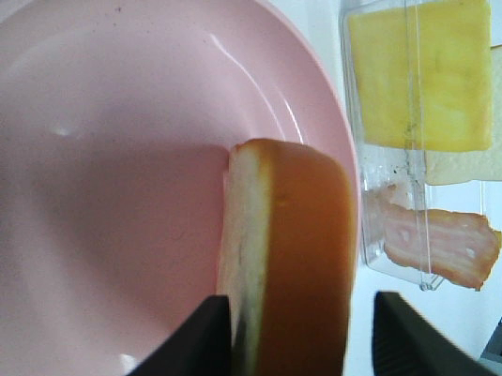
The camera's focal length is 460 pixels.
does the gripper need to shift right to line up with the yellow cheese slice at x=453, y=89
(Y/N)
Answer:
Y
vertical gripper-frame offset to the yellow cheese slice at x=453, y=89? Tell me briefly.
Answer:
4.1 cm up.
How far must I push the gripper forward so the fingertips line up with the yellow cheese slice at x=453, y=89? Tell me briefly.
Answer:
Looks like 15.9 cm.
